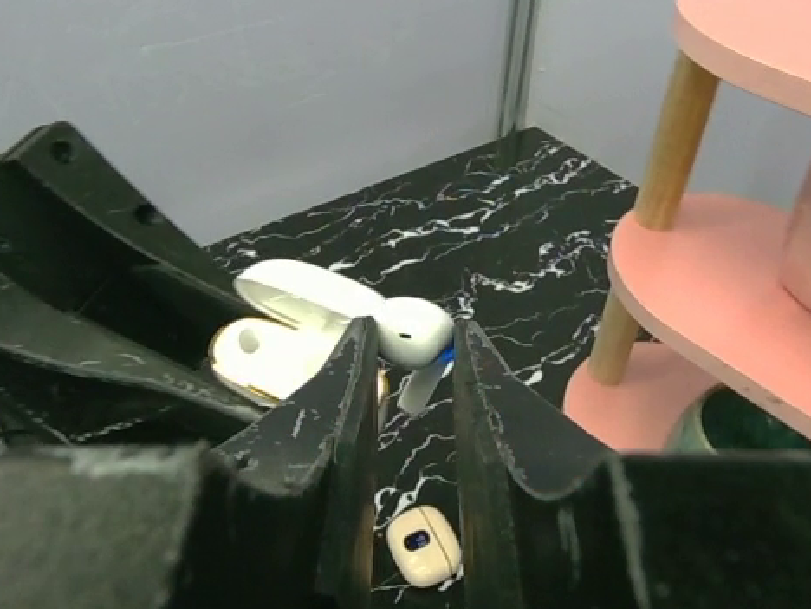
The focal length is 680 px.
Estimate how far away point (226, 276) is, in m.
0.22
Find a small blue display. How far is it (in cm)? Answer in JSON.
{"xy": [415, 542], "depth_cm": 47.4}
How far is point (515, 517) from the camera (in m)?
0.04
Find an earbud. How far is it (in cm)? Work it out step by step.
Location: (415, 327)
Edge pixels: (412, 297), (412, 368)
Size in the image = 368 − 297 = 71 px
Real size ≈ 1.5 cm
Depth = focal length × real size ÷ size in the image = 680 × 1.5 ÷ 71 = 14.4 cm
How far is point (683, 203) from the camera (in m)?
0.51
